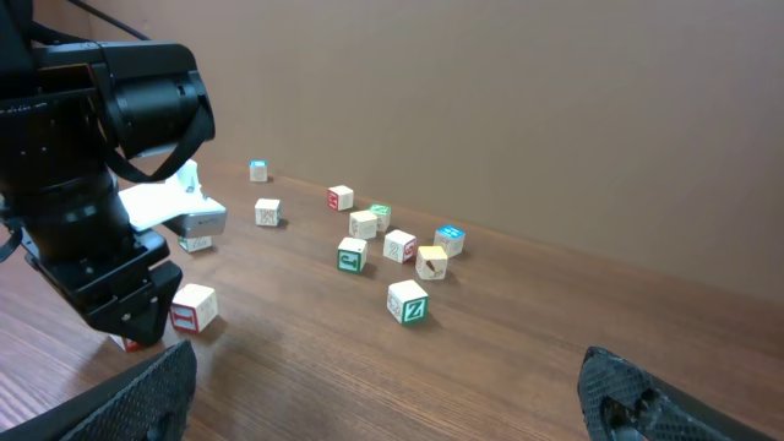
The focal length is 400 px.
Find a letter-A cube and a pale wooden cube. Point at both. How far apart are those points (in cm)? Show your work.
Letter-A cube: at (352, 249), depth ≈ 47.1 cm
Pale wooden cube: at (431, 255), depth ≈ 47.5 cm
Offset in the image plane ≈ 9.5 cm
Depth offset = 47.5 − 47.1 = 0.4 cm
Total distance = √(offset in the image plane² + depth offset²) = √(9.5² + 0.4²) = 9.5 cm
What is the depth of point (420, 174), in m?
0.656
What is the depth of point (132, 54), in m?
0.230
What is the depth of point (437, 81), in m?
0.592
